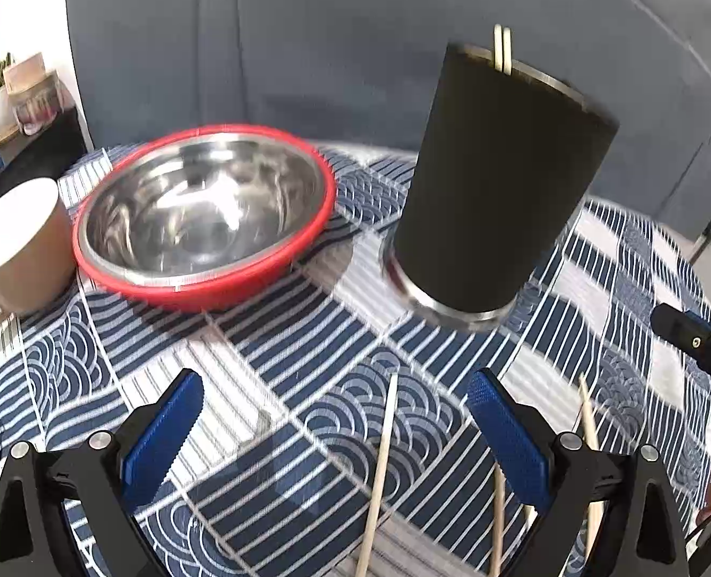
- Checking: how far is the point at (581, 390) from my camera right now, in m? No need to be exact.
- About 0.20 metres.
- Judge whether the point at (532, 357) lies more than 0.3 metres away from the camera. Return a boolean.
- False
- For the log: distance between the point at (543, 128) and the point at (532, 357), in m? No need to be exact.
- About 0.16 metres.
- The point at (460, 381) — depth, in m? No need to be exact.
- About 0.19 metres.
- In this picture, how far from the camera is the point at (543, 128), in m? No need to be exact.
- About 0.12 metres.
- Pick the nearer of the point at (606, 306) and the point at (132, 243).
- The point at (132, 243).
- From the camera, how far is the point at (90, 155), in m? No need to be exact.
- About 0.30 metres.
